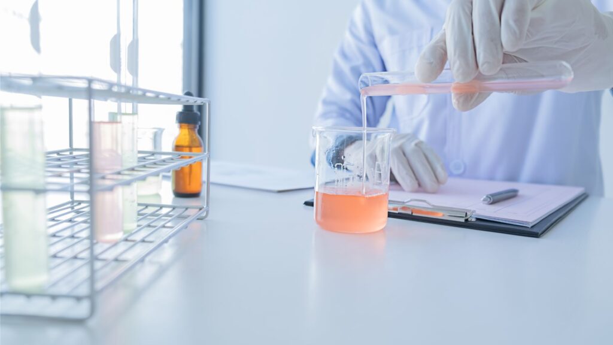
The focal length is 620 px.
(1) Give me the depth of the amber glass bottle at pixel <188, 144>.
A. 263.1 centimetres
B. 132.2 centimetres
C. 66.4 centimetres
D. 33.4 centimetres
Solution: C. 66.4 centimetres
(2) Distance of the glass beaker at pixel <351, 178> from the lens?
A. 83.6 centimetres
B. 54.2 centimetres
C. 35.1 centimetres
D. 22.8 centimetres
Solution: B. 54.2 centimetres
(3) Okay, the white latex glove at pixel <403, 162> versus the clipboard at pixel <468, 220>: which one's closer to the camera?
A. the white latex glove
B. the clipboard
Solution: B. the clipboard
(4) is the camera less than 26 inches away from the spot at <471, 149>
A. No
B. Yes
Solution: A. No
